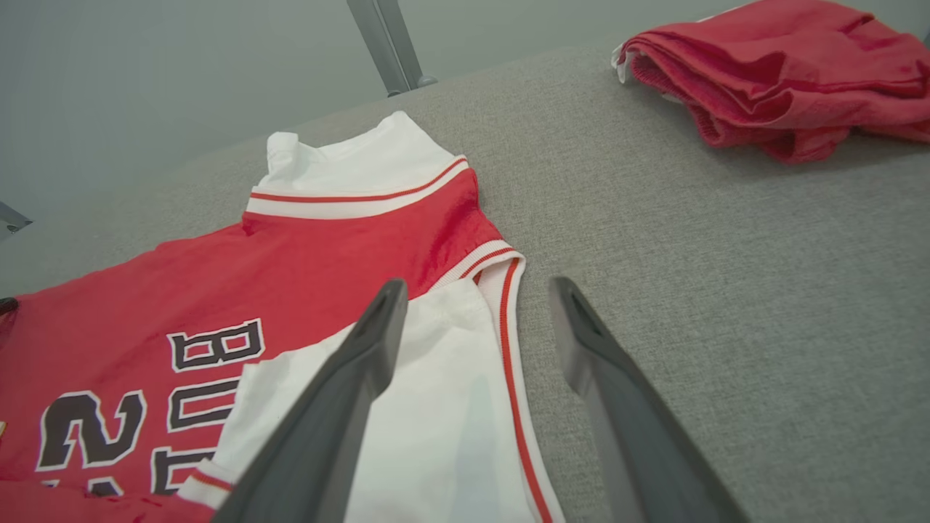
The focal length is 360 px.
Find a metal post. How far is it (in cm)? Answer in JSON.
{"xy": [385, 43], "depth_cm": 55.7}
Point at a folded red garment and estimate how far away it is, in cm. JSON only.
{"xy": [785, 80], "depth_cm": 14.9}
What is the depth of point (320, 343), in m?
0.18
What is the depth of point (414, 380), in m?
0.16
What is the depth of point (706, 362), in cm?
14.1
